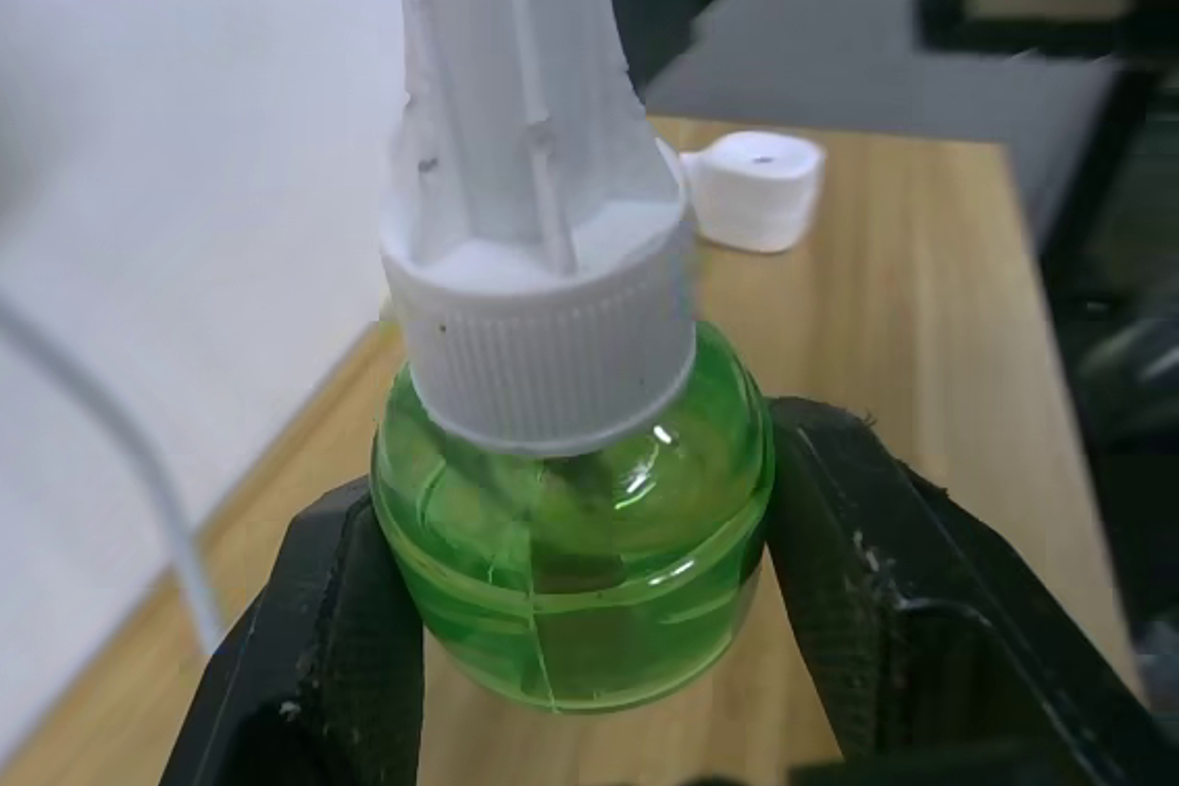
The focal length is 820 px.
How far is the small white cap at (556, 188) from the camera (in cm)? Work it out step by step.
Real size ≈ 2.3 cm
Endpoints: (392, 188), (684, 188)
Apparent size = 684 - 392 = 292 px
Distance from the camera = focal length * real size / apparent size = 820 * 2.3 / 292 = 6.5 cm
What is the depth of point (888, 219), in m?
0.47
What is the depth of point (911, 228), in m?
0.46
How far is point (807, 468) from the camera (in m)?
0.08
